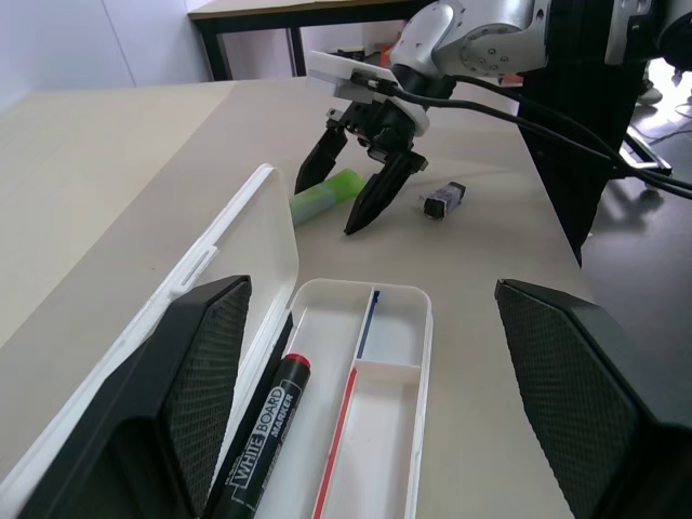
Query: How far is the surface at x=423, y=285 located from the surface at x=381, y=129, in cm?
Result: My estimate is 12.3 cm.
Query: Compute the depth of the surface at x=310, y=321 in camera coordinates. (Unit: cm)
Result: Approximately 25.0 cm.
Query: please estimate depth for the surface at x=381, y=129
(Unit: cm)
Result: Its depth is about 31.1 cm.
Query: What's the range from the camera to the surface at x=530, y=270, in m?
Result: 0.273 m or so.
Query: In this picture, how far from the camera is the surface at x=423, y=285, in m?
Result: Looks like 0.267 m.
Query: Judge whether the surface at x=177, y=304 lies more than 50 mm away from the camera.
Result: Yes.
